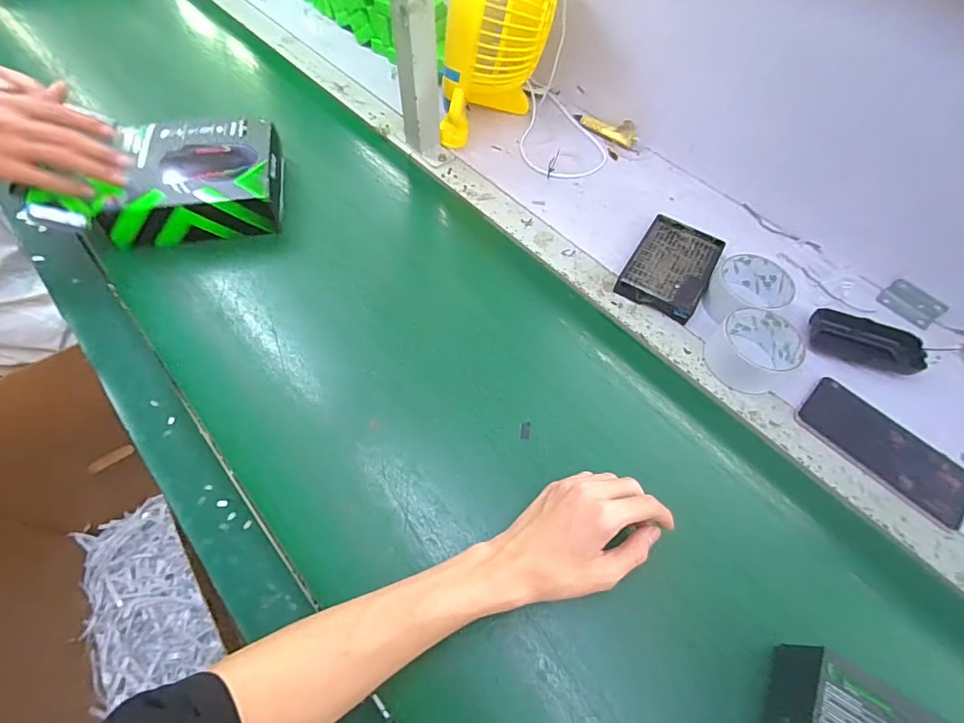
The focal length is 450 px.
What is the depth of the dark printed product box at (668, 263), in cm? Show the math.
Opposite edges: (689, 227), (651, 308)
True size ~ 10.8 cm
Size in pixels = sqrt((689 - 651)**2 + (308 - 227)**2) = 89 px
Depth = focal length * true size / size in pixels = 450 * 10.8 / 89 = 54.6 cm
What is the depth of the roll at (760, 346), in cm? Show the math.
Opposite edges: (722, 383), (786, 319)
True size ~ 9.7 cm
Size in pixels = sqrt((786 - 722)**2 + (383 - 319)**2) = 91 px
Depth = focal length * true size / size in pixels = 450 * 9.7 / 91 = 48.0 cm
